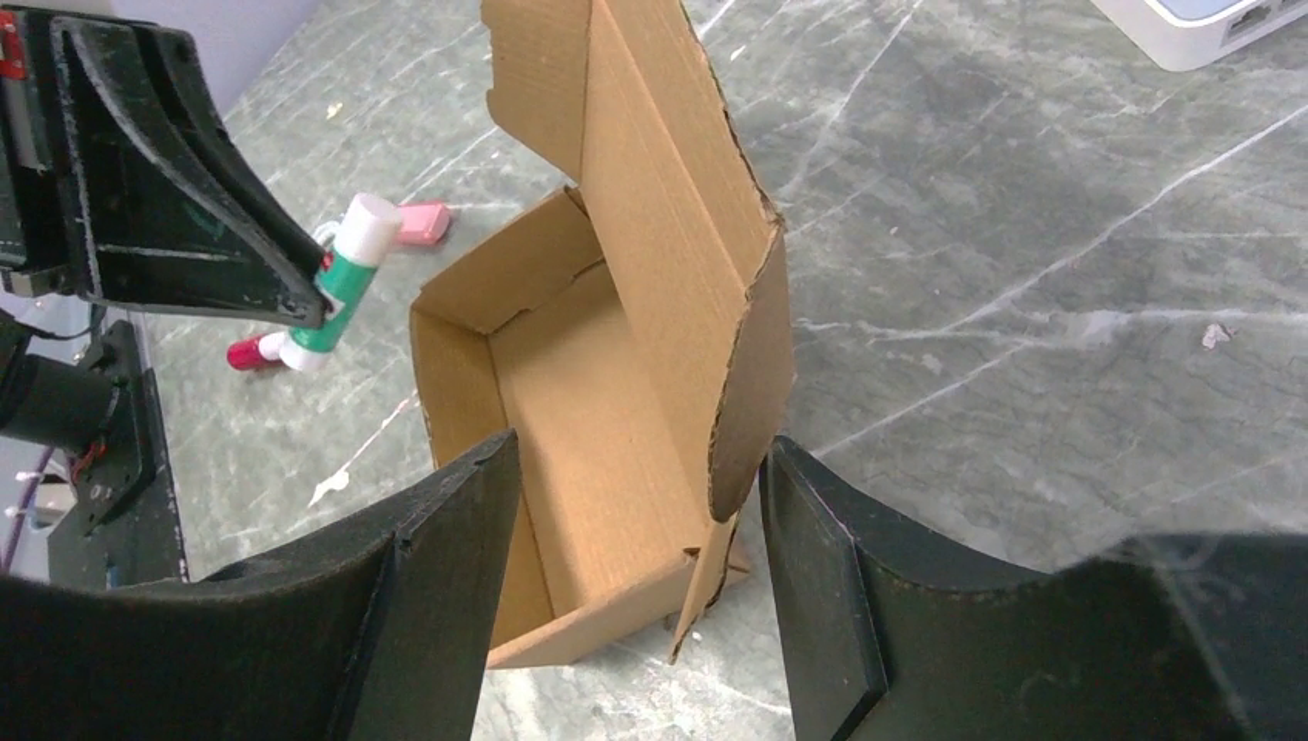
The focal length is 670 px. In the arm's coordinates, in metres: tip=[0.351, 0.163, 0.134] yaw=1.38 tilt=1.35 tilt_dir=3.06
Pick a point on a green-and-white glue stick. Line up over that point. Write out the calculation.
Green-and-white glue stick: pixel (369, 224)
Going straight down, the gripper lands at: (802, 548)
Gap right in the picture ≈ -0.127 m
Gap up in the picture ≈ 0.113 m
Picture right, in the arm's axes = (cos(yaw), sin(yaw)) = (cos(1.38), sin(1.38)) = (0.190, 0.982)
Picture up, in the arm's axes = (-sin(yaw), cos(yaw)) = (-0.982, 0.190)
Move = gap right × picture right + gap up × picture up = -0.127 × (0.190, 0.982) + 0.113 × (-0.982, 0.190) = (-0.135, -0.103) m
Target = tip + move = (0.351, 0.163) + (-0.135, -0.103) = (0.216, 0.060) m
Length of the move = √((-0.135)² + (-0.103)²) = 0.170 m
Lined up to begin with (within 0.02 m)? 0.170 ≥ 0.02, so no
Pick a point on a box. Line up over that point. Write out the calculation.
Box: pixel (602, 328)
Going straight down, the gripper lands at: (802, 548)
Gap right in the picture ≈ -0.091 m
Gap up in the picture ≈ 0.116 m
Picture right, in the arm's axes = (cos(yaw), sin(yaw)) = (cos(1.38), sin(1.38)) = (0.190, 0.982)
Picture up, in the arm's axes = (-sin(yaw), cos(yaw)) = (-0.982, 0.190)
Move = gap right × picture right + gap up × picture up = -0.091 × (0.190, 0.982) + 0.116 × (-0.982, 0.190) = (-0.131, -0.067) m
Target = tip + move = (0.351, 0.163) + (-0.131, -0.067) = (0.220, 0.096) m
Length of the move = √((-0.131)² + (-0.067)²) = 0.147 m
Lined up to begin with (within 0.02 m)? 0.147 ≥ 0.02, so no
